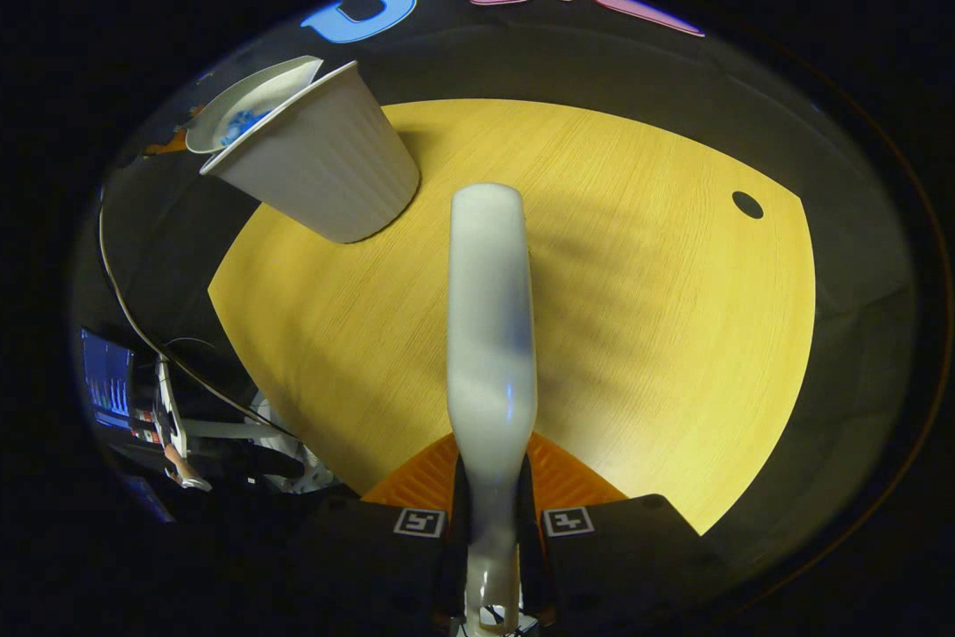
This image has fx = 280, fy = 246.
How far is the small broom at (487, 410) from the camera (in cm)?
9.4
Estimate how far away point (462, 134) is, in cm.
25.5
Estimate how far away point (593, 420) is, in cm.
17.5
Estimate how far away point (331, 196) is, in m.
0.171
